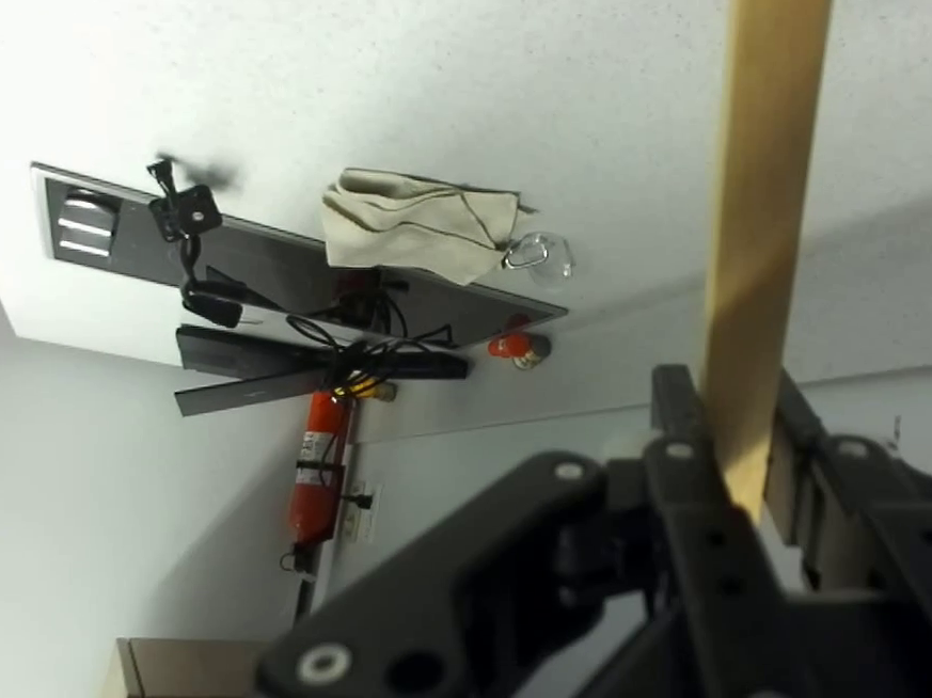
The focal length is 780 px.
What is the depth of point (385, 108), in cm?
47.7
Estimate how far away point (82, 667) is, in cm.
147.0
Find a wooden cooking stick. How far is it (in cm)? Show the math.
Position in the image: (769, 210)
Edge pixels: (714, 215), (799, 226)
Size in pixels = √((799 - 714)² + (226 - 215)²) = 86 px
Actual size ≈ 1.4 cm
Depth = focal length × actual size / size in pixels = 780 × 1.4 / 86 = 12.7 cm
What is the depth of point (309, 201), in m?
0.64
